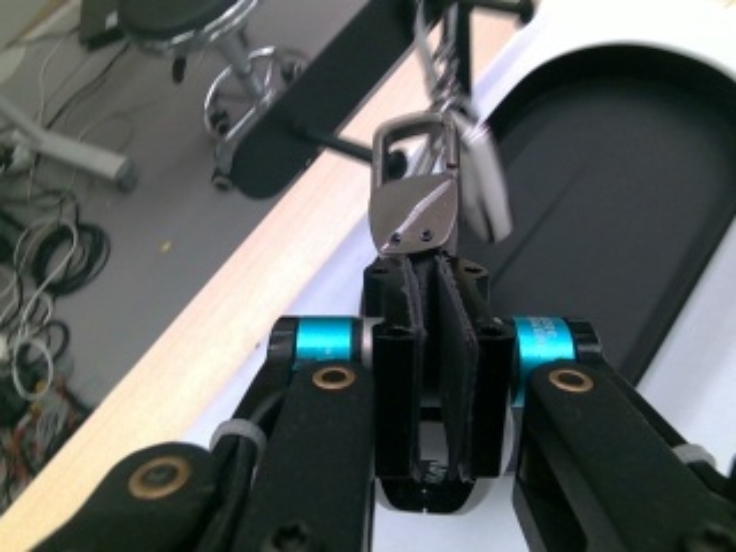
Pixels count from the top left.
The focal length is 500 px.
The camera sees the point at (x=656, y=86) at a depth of 0.335 meters.
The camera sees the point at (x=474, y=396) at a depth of 0.080 meters.
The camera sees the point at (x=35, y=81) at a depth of 1.721 meters.
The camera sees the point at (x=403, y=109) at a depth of 0.417 meters.
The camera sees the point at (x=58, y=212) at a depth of 1.394 meters.
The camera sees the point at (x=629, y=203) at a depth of 0.307 meters.
